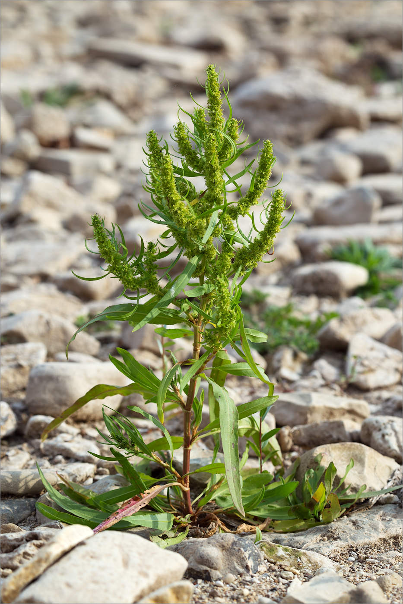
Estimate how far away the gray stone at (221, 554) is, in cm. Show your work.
Edge pixels: (167, 548), (264, 569)
True span ≈ 34.9 cm
Span in pixels = √((264 - 167)² + (569 - 548)²) = 99 px
Focal length ≈ 530 px
Depth = focal length · true span / span in pixels = 530 · 34.9 / 99 = 186.8 cm
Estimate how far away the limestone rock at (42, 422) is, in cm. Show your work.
Edge pixels: (24, 432), (79, 429)
True span ≈ 31.9 cm
Span in pixels = √((79 - 24)² + (432 - 429)²) = 55 px
Depth = focal length · true span / span in pixels = 530 · 31.9 / 55 = 307.4 cm
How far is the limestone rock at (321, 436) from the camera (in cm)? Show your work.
Edge pixels: (292, 439), (360, 428)
True span ≈ 38.6 cm
Span in pixels = √((360 - 292)² + (439 - 428)²) = 69 px
Depth = focal length · true span / span in pixels = 530 · 38.6 / 69 = 296.5 cm
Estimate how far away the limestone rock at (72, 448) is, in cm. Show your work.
Edge pixels: (40, 448), (105, 461)
True span ≈ 36.3 cm
Span in pixels = √((105 - 40)² + (461 - 448)²) = 66 px
Depth = focal length · true span / span in pixels = 530 · 36.3 / 66 = 291.5 cm
